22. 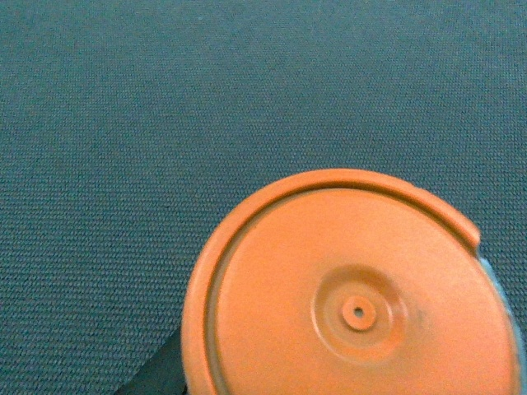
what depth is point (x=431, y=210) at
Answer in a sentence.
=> Point (x=431, y=210) appears at a camera distance of 2.6 inches.
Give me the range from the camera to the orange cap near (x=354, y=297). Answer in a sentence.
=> From where the picture was taken, the orange cap near (x=354, y=297) is about 2.4 inches away.
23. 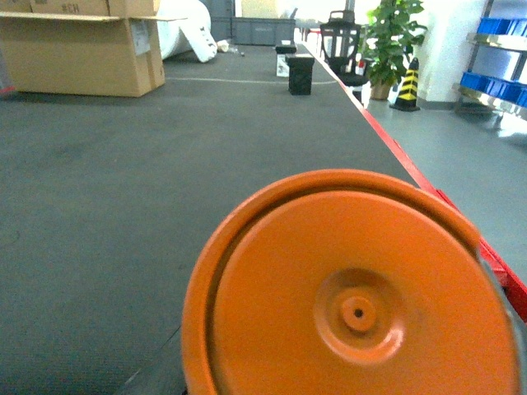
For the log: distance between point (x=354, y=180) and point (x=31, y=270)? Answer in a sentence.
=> The vector from point (x=354, y=180) to point (x=31, y=270) has a length of 18.5 inches.
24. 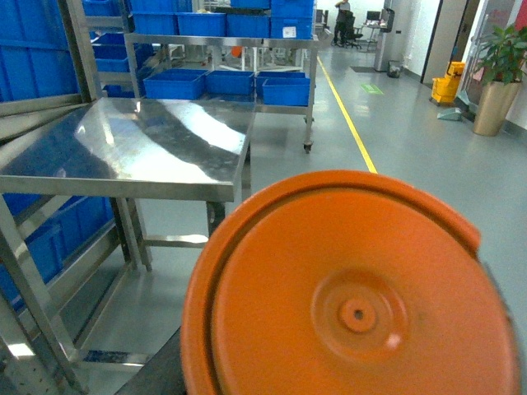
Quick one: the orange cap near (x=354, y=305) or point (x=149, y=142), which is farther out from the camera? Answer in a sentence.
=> Of the two, point (x=149, y=142) and the orange cap near (x=354, y=305), the farther is point (x=149, y=142).
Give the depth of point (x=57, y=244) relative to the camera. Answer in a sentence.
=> Point (x=57, y=244) is at a depth of 43.1 inches.
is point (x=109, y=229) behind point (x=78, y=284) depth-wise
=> Yes.
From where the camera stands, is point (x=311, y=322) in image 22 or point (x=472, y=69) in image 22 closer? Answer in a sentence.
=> Of point (x=311, y=322) in image 22 and point (x=472, y=69) in image 22, the one in front from the camera's view is point (x=311, y=322) in image 22.
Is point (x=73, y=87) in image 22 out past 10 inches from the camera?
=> No.
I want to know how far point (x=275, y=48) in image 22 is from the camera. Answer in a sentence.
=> Judging by eye, point (x=275, y=48) in image 22 is 7.9 inches from the camera.
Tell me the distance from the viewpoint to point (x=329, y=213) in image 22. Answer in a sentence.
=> The depth at point (x=329, y=213) in image 22 is 2.6 inches.
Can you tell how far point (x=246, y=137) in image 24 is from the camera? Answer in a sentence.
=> Point (x=246, y=137) in image 24 lies at roughly 33.5 inches from the camera.
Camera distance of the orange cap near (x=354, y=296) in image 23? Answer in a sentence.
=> In camera coordinates, the orange cap near (x=354, y=296) in image 23 has a depth of 2.8 inches.
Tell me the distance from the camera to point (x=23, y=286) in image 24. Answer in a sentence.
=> Point (x=23, y=286) in image 24 sits 30.4 inches from the camera.
